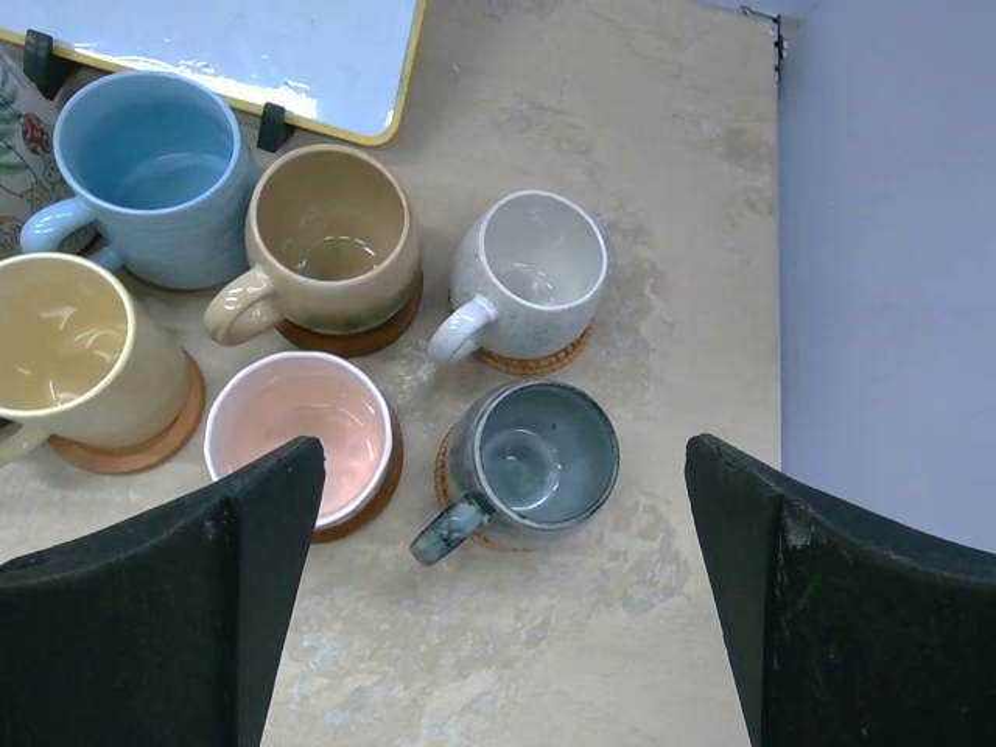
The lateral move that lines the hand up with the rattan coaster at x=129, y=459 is 22.3 cm to the left.
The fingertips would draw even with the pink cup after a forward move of 13.3 cm.
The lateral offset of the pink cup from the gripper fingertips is 11.8 cm to the left.
